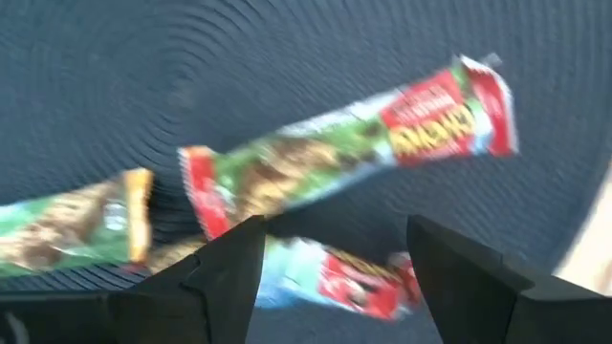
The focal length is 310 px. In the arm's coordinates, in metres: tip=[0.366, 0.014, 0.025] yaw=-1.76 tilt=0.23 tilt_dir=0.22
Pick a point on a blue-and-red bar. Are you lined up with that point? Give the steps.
Blue-and-red bar: at (334, 277)
Where the gripper would land: (336, 203)
Offset right in the picture ≈ -0.001 m
Offset up in the picture ≈ -0.023 m
Picture right, in the arm's axes = (cos(yaw), sin(yaw)) = (cos(-1.76), sin(-1.76)) = (-0.188, -0.982)
Picture up, in the arm's axes = (-sin(yaw), cos(yaw)) = (0.982, -0.188)
Move = offset right × picture right + offset up × picture up = -0.001 × (-0.188, -0.982) + (-0.023) × (0.982, -0.188) = (-0.022, 0.005) m
Goal = tip + move = (0.366, 0.014) + (-0.022, 0.005) = (0.344, 0.019) m
Distance to move = √((-0.022)² + 0.005²) = 0.023 m
Lined up (within 0.02 m)? 0.023 ≥ 0.02, so no
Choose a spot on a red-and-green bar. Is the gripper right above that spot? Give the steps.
Red-and-green bar: at (354, 143)
Where the gripper would land: (336, 203)
Offset right in the picture ≈ 0.007 m
Offset up in the picture ≈ 0.029 m
Picture right, in the arm's axes = (cos(yaw), sin(yaw)) = (cos(-1.76), sin(-1.76)) = (-0.188, -0.982)
Picture up, in the arm's axes = (-sin(yaw), cos(yaw)) = (0.982, -0.188)
Move = offset right × picture right + offset up × picture up = 0.007 × (-0.188, -0.982) + 0.029 × (0.982, -0.188) = (0.027, -0.012) m
Goal = tip + move = (0.366, 0.014) + (0.027, -0.012) = (0.393, 0.002) m
Distance to move = √(0.027² + (-0.012)²) = 0.030 m
Lined up (within 0.02 m)? 0.030 ≥ 0.02, so no
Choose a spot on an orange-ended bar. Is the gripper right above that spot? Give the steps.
Orange-ended bar: at (66, 225)
Where the gripper would land: (336, 203)
Offset right in the picture ≈ -0.117 m
Offset up in the picture ≈ -0.007 m
Picture right, in the arm's axes = (cos(yaw), sin(yaw)) = (cos(-1.76), sin(-1.76)) = (-0.188, -0.982)
Picture up, in the arm's axes = (-sin(yaw), cos(yaw)) = (0.982, -0.188)
Move = offset right × picture right + offset up × picture up = -0.117 × (-0.188, -0.982) + (-0.007) × (0.982, -0.188) = (0.015, 0.116) m
Goal = tip + move = (0.366, 0.014) + (0.015, 0.116) = (0.381, 0.130) m
Distance to move = √(0.015² + 0.116²) = 0.117 m
Lined up (within 0.02 m)? 0.117 ≥ 0.02, so no
